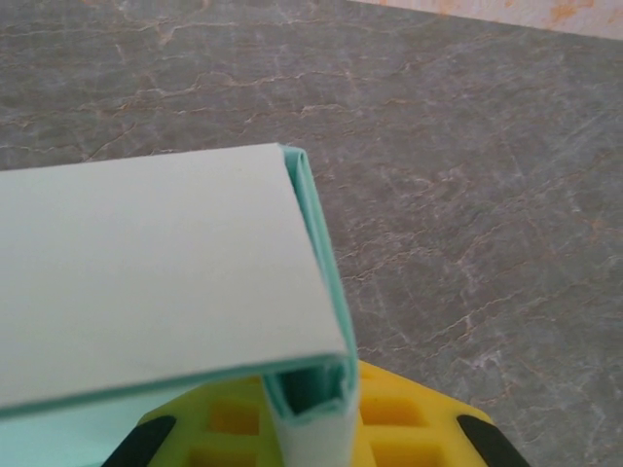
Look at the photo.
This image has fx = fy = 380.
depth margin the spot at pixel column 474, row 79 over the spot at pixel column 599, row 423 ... 122 mm
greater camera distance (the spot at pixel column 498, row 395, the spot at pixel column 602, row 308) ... the spot at pixel column 602, row 308
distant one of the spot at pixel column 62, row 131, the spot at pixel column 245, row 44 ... the spot at pixel column 245, row 44
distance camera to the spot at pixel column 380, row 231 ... 299 mm
